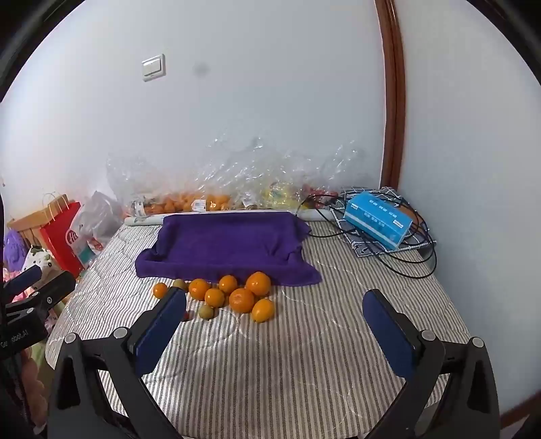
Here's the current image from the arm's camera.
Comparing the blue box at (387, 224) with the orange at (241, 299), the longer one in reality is the blue box.
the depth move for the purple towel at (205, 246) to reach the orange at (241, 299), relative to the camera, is closer
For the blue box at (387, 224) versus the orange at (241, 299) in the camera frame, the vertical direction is up.
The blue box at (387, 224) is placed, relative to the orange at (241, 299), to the right in this shot.
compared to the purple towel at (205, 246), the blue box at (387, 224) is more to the right in this shot.
